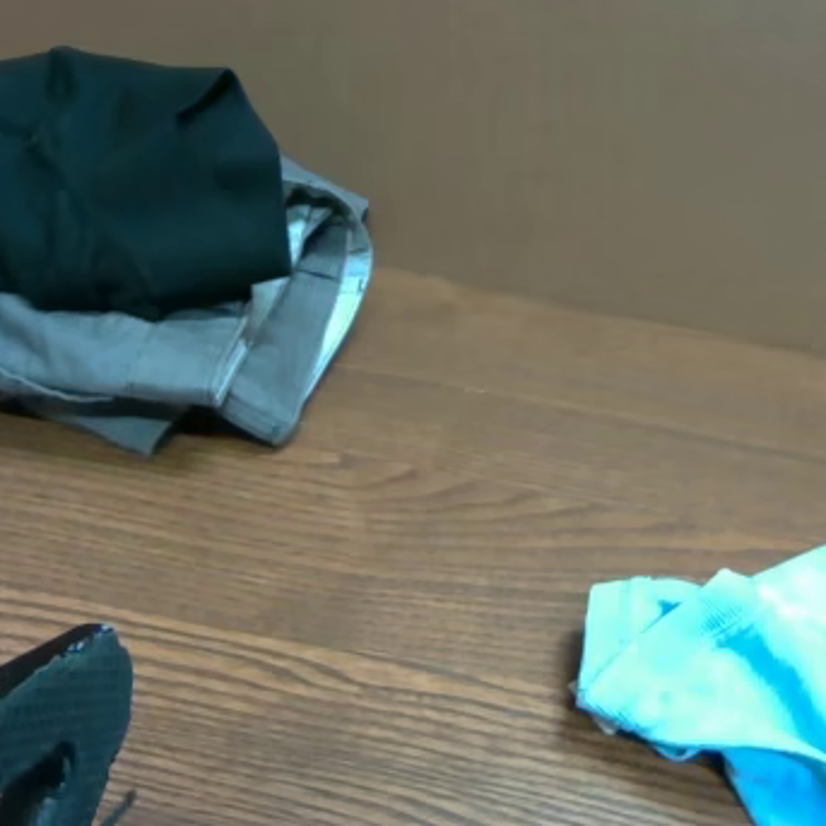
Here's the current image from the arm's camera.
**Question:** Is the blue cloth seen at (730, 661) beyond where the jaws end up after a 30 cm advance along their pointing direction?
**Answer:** No.

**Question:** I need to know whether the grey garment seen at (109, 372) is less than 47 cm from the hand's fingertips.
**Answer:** Yes.

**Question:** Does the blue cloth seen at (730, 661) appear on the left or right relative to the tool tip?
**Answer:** right

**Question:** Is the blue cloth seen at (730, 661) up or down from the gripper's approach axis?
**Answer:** Down.

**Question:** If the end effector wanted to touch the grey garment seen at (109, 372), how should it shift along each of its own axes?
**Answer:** Left 17.2 cm / down 6.8 cm / forward 23.7 cm.

